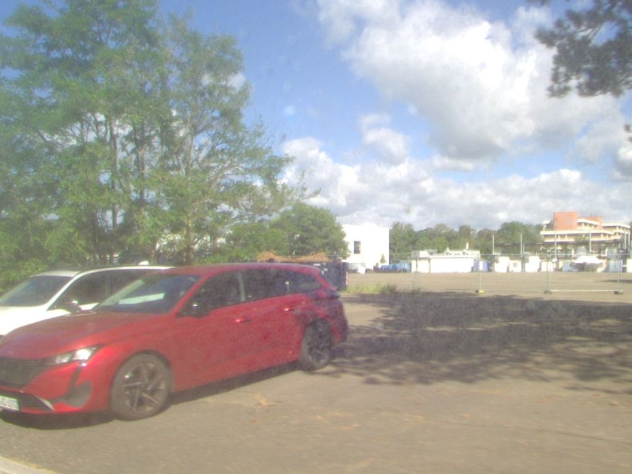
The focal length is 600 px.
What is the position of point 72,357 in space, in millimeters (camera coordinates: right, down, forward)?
(-2257, 1081, 5755)

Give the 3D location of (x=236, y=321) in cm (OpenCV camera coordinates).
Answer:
(-90, 94, 695)

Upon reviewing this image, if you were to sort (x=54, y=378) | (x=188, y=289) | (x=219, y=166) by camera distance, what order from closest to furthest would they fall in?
1. (x=54, y=378)
2. (x=188, y=289)
3. (x=219, y=166)

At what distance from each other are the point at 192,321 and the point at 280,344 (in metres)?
1.40

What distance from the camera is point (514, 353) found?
8794 mm

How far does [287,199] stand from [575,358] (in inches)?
526

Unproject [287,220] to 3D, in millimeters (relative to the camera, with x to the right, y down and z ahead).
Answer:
(-967, -523, 21017)

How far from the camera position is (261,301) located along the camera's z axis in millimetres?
7399

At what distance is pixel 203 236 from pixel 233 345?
1644 centimetres

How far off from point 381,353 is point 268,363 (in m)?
2.53

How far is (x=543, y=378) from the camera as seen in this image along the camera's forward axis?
23.6 ft

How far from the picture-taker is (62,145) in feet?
64.2

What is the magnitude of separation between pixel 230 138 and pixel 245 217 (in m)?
2.70

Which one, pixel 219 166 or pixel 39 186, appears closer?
pixel 39 186

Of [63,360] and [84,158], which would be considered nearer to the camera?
[63,360]

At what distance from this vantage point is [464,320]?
43.1ft

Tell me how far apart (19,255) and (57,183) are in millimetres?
2250

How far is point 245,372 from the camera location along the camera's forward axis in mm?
7044

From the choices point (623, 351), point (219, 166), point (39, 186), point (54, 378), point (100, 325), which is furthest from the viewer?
point (219, 166)

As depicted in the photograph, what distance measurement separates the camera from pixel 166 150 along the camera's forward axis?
2128 centimetres

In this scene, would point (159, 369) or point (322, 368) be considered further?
point (322, 368)

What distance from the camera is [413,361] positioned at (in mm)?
8450

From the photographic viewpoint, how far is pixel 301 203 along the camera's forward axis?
20519 mm
